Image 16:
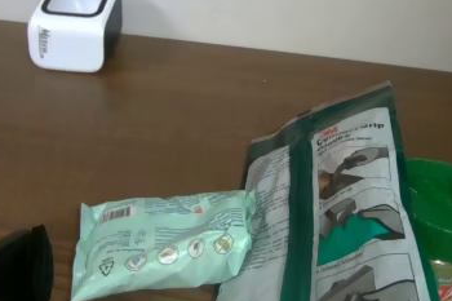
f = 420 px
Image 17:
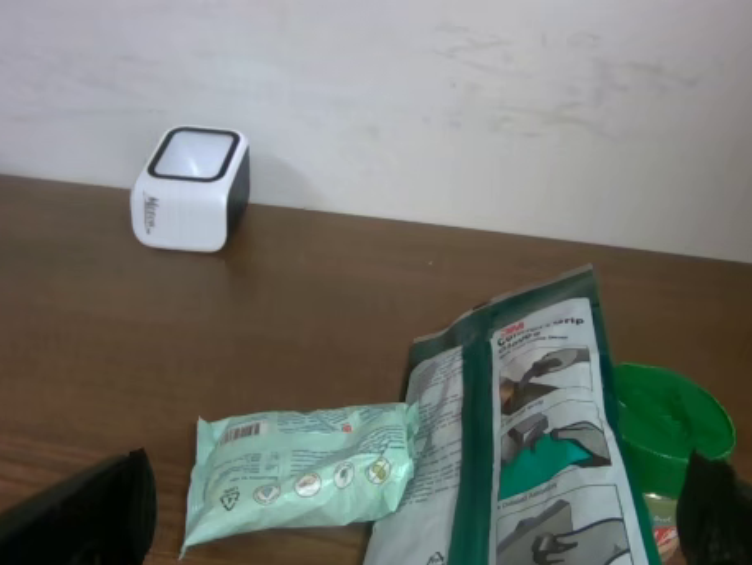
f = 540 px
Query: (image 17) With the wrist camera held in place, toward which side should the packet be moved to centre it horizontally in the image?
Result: left
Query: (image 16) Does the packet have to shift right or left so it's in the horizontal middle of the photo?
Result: right
